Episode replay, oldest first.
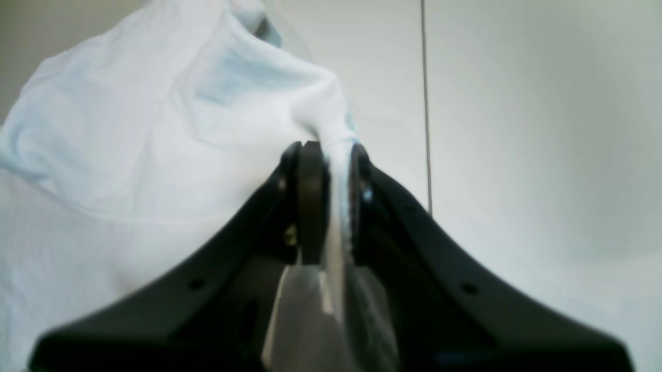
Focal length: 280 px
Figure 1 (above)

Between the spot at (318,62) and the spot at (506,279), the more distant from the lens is the spot at (318,62).
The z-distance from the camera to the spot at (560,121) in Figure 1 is 134 millimeters.
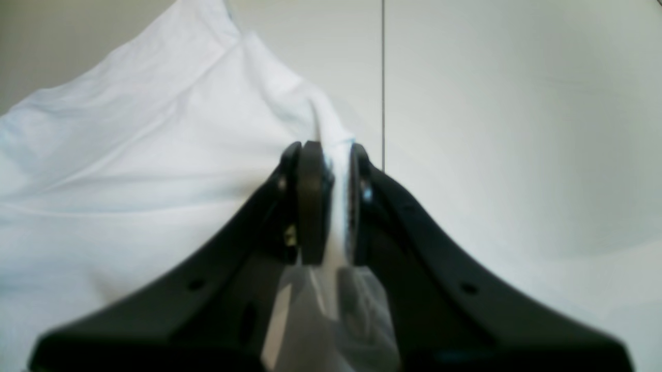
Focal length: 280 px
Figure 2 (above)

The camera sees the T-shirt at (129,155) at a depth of 183 millimeters.
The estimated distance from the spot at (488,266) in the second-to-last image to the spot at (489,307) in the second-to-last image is 90 millimeters.
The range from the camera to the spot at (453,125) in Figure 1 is 145 millimeters.
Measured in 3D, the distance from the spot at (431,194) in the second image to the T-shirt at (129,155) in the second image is 190 millimeters.
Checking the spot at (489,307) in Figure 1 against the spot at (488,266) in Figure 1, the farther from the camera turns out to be the spot at (488,266) in Figure 1.
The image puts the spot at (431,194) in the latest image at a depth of 159 millimeters.
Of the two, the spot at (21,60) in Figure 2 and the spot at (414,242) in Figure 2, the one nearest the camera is the spot at (414,242) in Figure 2.
